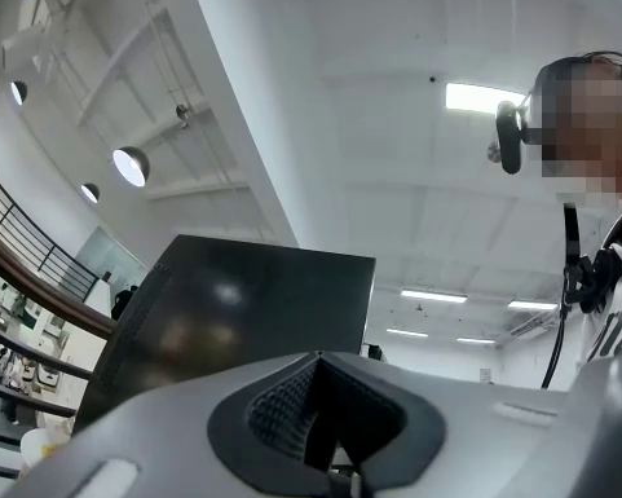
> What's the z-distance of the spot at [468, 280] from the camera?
Approximately 3.62 meters
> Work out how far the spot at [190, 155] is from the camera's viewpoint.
Approximately 3.07 meters
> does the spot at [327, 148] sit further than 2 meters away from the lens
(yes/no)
Yes
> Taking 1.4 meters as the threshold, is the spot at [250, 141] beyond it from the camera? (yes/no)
No
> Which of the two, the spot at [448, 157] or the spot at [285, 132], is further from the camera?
The spot at [448, 157]
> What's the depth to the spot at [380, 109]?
Approximately 1.93 meters
